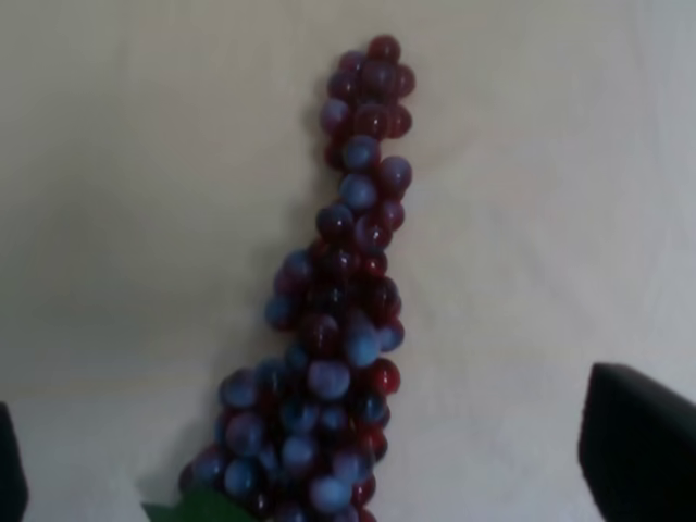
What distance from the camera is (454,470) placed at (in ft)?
1.07

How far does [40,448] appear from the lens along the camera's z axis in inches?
13.16

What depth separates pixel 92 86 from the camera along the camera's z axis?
37.3 centimetres

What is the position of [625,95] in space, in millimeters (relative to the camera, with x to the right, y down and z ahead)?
(145, -96, 361)

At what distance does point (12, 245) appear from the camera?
0.35 metres

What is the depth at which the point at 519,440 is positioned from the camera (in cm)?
32.8

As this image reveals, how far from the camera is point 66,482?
0.33m

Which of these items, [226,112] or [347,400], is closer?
[347,400]

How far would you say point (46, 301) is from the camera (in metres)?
0.35

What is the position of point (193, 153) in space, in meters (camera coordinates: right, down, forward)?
(-0.088, -0.066, 0.363)

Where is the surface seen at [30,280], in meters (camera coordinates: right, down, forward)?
(-0.169, 0.003, 0.351)

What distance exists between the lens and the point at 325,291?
0.31 metres

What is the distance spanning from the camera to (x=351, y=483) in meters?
0.28

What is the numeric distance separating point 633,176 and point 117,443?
0.971 feet

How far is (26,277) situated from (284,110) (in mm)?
162

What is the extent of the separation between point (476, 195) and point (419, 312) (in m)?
0.07

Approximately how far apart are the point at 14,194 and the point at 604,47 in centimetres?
32.8

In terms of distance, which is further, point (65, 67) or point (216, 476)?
point (65, 67)

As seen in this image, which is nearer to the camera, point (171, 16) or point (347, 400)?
point (347, 400)

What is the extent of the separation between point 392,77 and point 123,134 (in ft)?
0.49

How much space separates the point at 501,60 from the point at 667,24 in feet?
0.30
